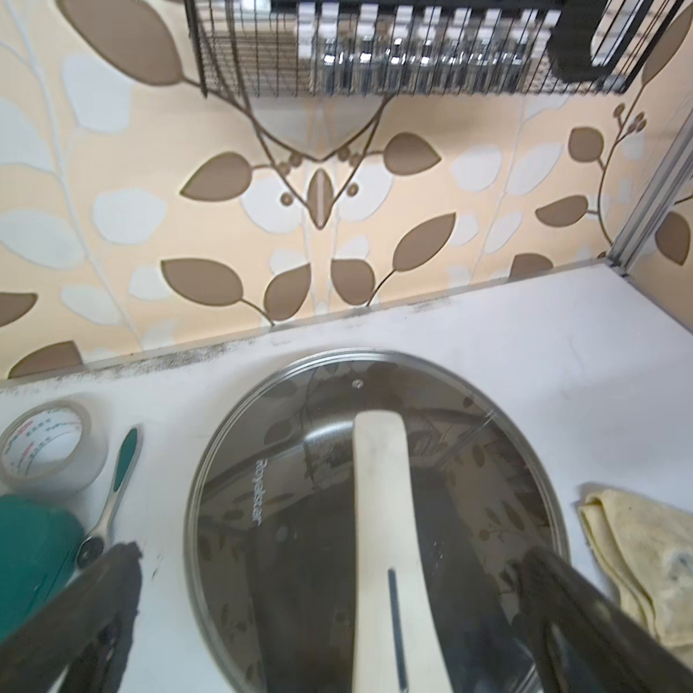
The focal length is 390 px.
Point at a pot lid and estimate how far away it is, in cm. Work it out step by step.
Pixel: (269, 542)
Edges: (186, 521), (561, 521)
Size in the image = 561 - 186 = 375 px
Actual size ≈ 31.2 cm
Distance from the camera = focal length · actual size / size in the image = 390 · 31.2 / 375 = 32.4 cm
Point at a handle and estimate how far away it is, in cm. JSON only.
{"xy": [397, 648], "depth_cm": 21.4}
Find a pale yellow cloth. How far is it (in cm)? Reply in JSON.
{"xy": [681, 564], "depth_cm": 36.1}
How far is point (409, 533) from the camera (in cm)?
25.1
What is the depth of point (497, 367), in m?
0.545
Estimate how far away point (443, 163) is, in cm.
52.4
